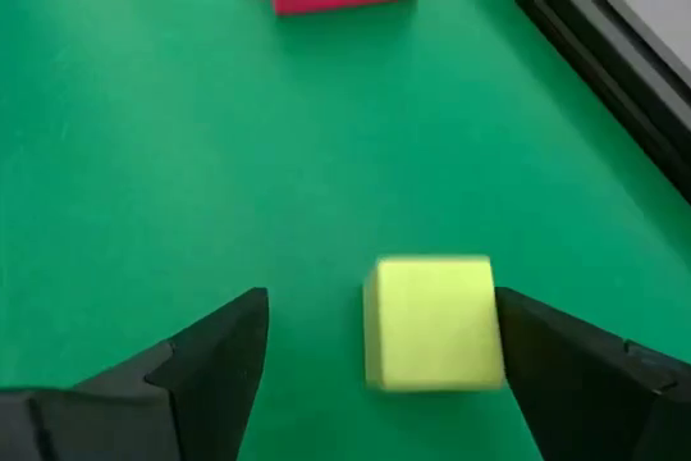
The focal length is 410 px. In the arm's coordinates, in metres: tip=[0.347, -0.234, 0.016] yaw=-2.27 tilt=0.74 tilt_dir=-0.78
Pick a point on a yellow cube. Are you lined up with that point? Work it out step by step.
Yellow cube: pixel (433, 322)
Spot straight below the gripper: (378, 302)
Error right in the image: about 0.011 m
Error up in the image: about -0.007 m
Image right, in the arm's axes = (cos(yaw), sin(yaw)) = (cos(-2.27), sin(-2.27)) = (-0.644, -0.765)
Image up, in the arm's axes = (-sin(yaw), cos(yaw)) = (0.765, -0.644)
Move = error right * image right + error up * image up = 0.011 * (-0.644, -0.765) + (-0.007) * (0.765, -0.644) = (-0.012, -0.004) m
Target = tip + move = (0.347, -0.234) + (-0.012, -0.004) = (0.335, -0.238) m
Length of the move = sqrt((-0.012)^2 + (-0.004)^2) = 0.013 m
Lined up (within 0.02 m)? 0.013 < 0.02, so yes
